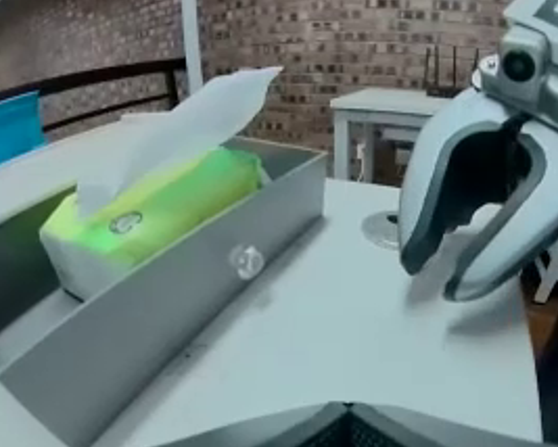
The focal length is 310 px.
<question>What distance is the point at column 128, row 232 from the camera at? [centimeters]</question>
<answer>about 14.0 centimeters</answer>
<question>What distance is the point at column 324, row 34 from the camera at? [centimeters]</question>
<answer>about 170.6 centimeters</answer>
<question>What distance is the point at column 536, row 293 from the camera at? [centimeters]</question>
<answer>about 108.6 centimeters</answer>
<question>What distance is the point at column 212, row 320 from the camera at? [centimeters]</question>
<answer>about 17.2 centimeters</answer>
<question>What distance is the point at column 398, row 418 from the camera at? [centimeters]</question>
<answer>about 8.4 centimeters</answer>
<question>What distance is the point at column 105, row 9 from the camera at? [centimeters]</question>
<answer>about 240.8 centimeters</answer>
